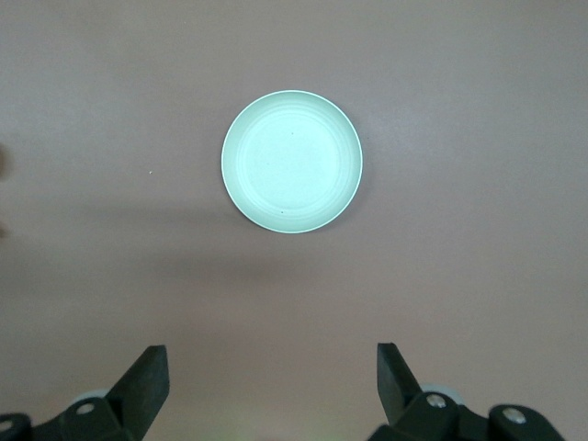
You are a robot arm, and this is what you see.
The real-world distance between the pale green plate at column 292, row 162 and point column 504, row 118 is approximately 0.342 m.
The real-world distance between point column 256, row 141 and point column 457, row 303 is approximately 0.435 m.
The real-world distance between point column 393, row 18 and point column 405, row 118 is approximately 0.151 m.
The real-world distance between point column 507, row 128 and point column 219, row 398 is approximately 0.679 m.
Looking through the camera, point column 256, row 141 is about 0.576 m away.
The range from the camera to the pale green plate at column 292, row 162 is 0.580 m.
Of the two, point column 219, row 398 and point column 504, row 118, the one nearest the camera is point column 504, row 118.
